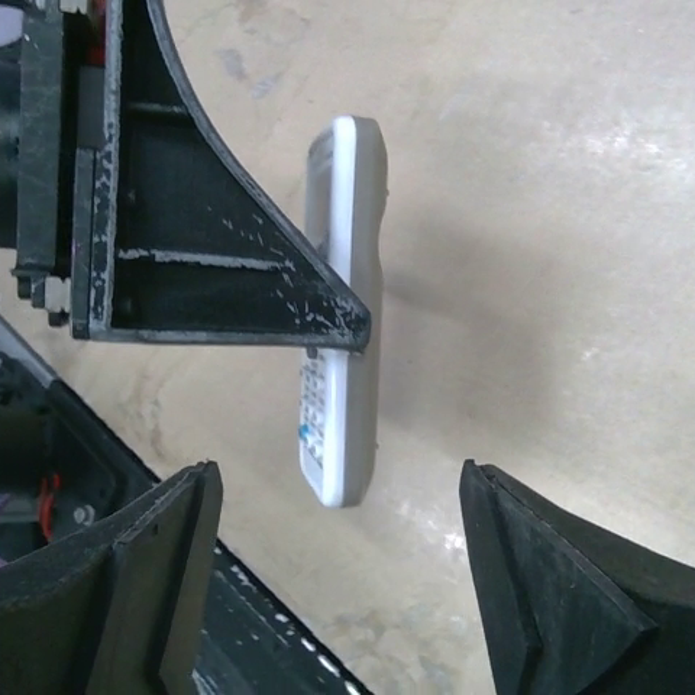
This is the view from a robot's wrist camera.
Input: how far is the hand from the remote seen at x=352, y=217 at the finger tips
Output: The fingertips are 0.087m from the remote seen at x=352, y=217.
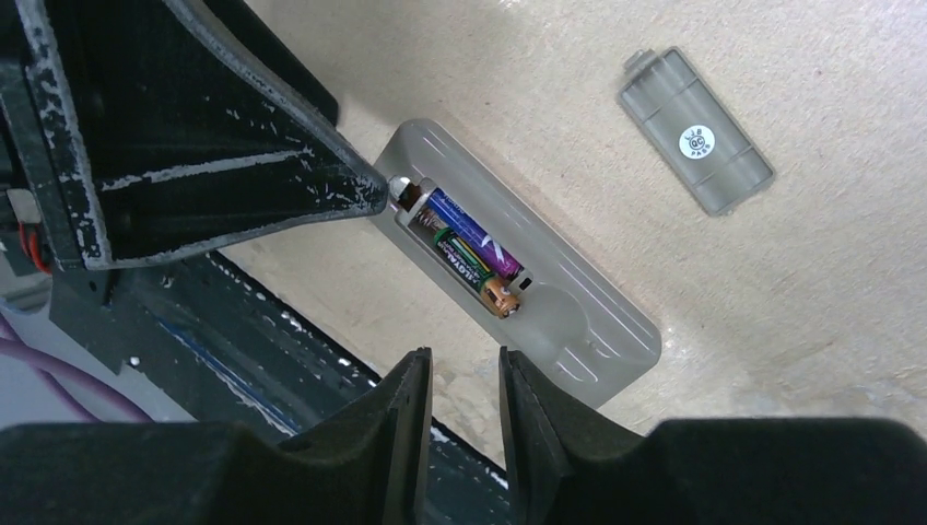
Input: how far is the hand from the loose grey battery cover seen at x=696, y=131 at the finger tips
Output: The fingertips are 0.108m from the loose grey battery cover.
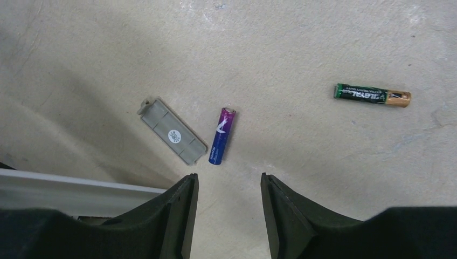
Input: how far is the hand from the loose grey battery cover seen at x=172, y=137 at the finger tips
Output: The fingertips are 0.064m from the loose grey battery cover.
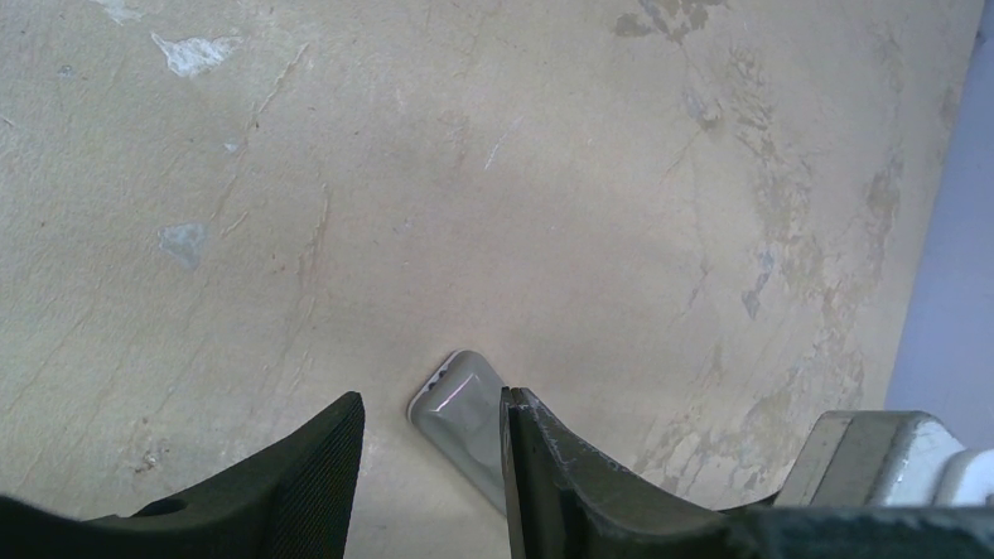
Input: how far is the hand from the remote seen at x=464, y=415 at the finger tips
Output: The fingertips are 0.125m from the remote seen at x=464, y=415.
